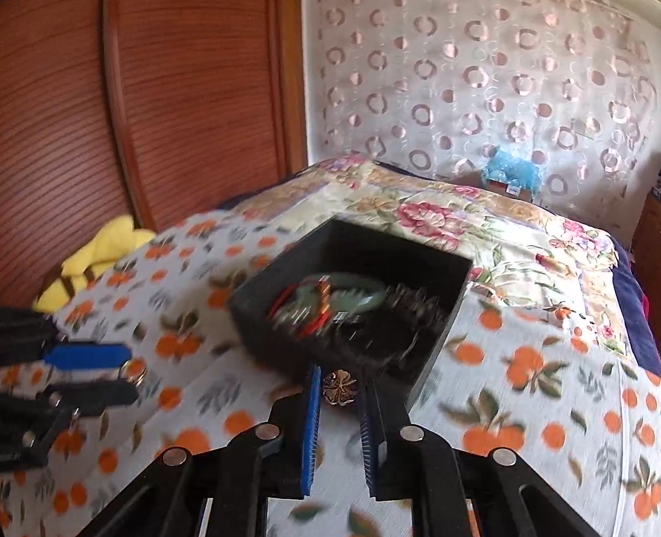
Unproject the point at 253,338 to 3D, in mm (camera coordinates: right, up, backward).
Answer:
(-51, -45, -189)

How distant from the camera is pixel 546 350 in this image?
7.70 inches

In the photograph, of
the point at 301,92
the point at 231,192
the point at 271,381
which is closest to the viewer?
the point at 271,381

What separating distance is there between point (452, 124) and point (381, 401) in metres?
1.983

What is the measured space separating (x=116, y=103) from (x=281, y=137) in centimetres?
76.6

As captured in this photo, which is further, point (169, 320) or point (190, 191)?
point (190, 191)

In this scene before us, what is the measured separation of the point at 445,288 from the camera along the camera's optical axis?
0.224 m

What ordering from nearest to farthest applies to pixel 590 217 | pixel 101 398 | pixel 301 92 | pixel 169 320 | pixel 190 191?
pixel 101 398
pixel 169 320
pixel 190 191
pixel 590 217
pixel 301 92

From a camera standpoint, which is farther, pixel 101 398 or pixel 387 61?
pixel 387 61

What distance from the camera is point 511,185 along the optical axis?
4.905 ft

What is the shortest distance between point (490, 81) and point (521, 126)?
1.080 ft

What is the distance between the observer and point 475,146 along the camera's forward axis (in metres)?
1.653

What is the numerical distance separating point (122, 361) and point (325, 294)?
0.143 metres

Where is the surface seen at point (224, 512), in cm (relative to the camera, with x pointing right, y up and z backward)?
(-2.3, -4.9, -4.4)

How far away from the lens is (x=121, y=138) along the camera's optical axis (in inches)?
25.30

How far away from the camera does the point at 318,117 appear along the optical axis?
2087 millimetres

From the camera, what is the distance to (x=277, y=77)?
1.076 m

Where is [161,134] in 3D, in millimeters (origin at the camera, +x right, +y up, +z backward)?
(-520, 426, -762)

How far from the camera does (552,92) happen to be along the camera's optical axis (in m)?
1.180

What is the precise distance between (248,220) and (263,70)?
38.72 inches

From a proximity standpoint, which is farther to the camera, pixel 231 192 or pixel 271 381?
pixel 231 192

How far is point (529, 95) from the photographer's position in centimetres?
128.1

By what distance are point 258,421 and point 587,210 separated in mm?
2075
